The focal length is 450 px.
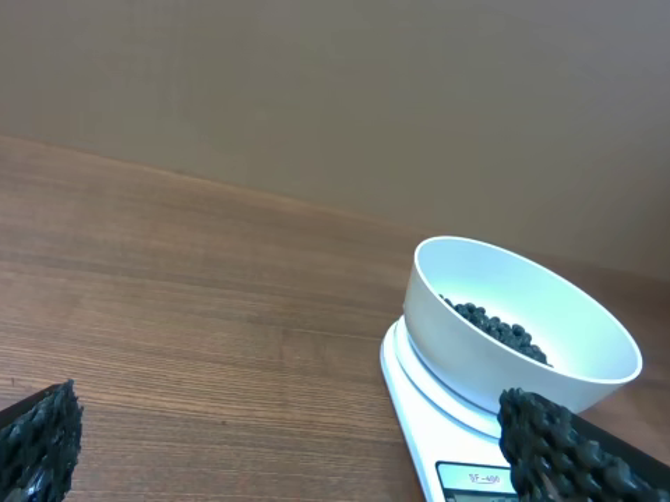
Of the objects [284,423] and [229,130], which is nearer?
[284,423]

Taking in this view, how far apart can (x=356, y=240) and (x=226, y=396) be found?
1.033 ft

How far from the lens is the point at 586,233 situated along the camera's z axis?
2.444ft

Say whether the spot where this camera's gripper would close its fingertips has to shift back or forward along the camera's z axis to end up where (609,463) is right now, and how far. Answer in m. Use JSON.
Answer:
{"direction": "back", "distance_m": 0.025}

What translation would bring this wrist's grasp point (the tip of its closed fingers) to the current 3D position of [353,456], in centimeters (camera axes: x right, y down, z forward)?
(2.0, 10.2, 20.5)

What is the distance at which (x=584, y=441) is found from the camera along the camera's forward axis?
0.250ft

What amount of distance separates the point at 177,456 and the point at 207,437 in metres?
0.02

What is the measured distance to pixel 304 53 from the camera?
54.0cm

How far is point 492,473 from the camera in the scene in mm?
296

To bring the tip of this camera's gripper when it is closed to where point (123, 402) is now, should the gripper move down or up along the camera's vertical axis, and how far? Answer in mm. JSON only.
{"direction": "down", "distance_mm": 62}

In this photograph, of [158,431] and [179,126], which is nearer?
[158,431]

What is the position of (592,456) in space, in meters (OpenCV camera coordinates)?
(0.040, 0.032, 0.074)

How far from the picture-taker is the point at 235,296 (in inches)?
15.95

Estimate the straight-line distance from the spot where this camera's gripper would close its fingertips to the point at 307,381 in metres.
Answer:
0.26

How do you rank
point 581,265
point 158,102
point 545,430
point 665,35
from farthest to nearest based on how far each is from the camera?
1. point 581,265
2. point 665,35
3. point 158,102
4. point 545,430

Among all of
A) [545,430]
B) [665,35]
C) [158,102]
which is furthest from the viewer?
[665,35]

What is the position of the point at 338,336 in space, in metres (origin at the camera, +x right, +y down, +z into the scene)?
(0.002, 0.076, 0.403)

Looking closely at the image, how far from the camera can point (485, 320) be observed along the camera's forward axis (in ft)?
1.28

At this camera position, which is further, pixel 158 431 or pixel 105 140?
pixel 105 140

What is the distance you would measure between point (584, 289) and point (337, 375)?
1.576 ft

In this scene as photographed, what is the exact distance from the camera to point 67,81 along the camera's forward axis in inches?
20.19

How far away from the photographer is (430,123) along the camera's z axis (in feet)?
2.00

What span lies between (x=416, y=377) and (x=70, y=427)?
280 mm

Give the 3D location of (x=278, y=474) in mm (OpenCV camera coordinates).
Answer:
(-35, 136, 271)

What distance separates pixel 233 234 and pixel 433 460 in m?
0.31

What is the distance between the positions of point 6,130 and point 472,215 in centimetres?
64.1

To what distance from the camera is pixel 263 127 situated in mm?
579
